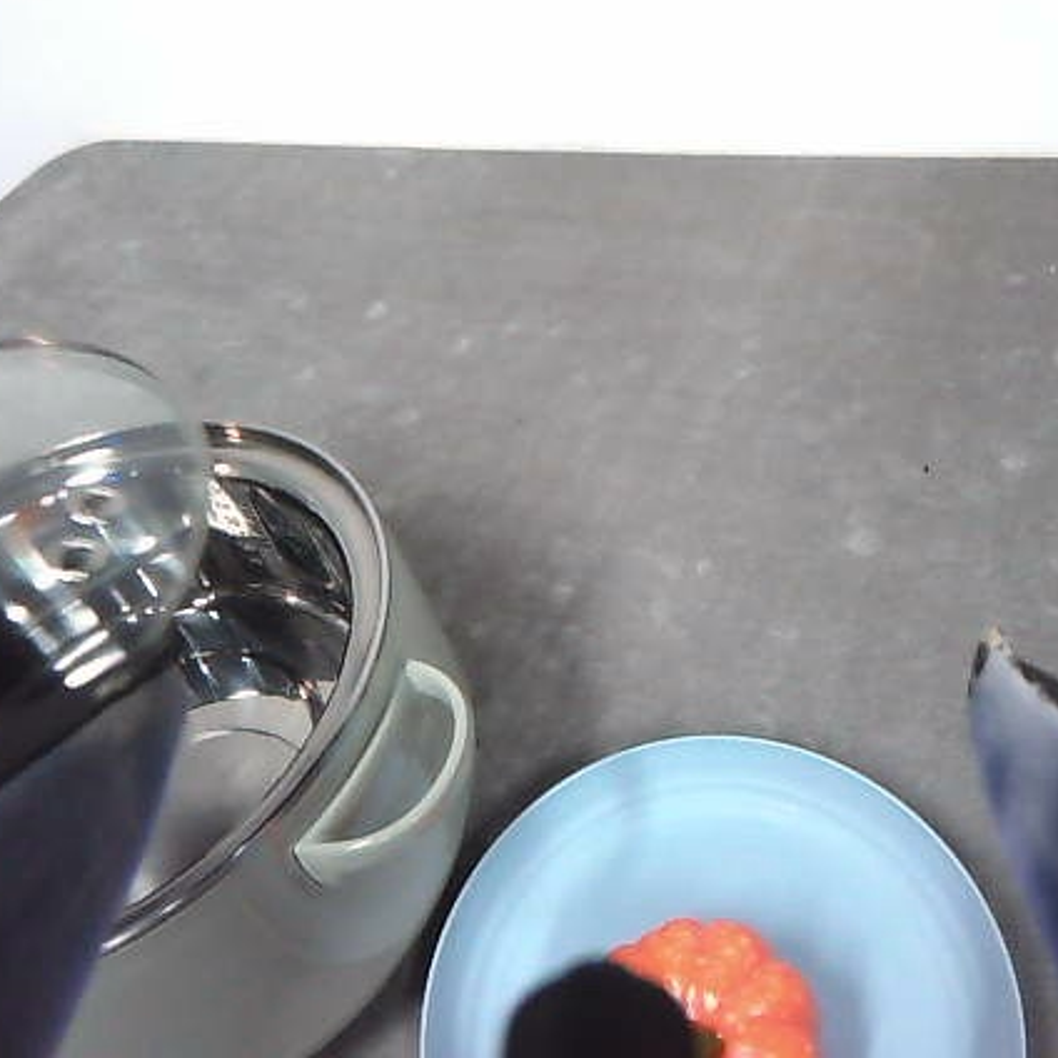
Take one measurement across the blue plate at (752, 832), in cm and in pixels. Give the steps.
Actual size ≈ 18.4 cm
Edges: (460, 897), (981, 897)
Apparent size = 981 - 460 = 521 px
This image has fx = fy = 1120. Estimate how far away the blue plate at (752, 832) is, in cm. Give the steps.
Depth = focal length · actual size / apparent size = 1120 · 18.4 / 521 = 39.6 cm
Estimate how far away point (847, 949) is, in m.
0.40
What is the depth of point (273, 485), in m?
0.45
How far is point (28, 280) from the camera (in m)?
0.85
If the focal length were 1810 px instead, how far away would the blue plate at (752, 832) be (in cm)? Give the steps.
Depth = focal length · actual size / apparent size = 1810 · 18.4 / 521 = 63.9 cm
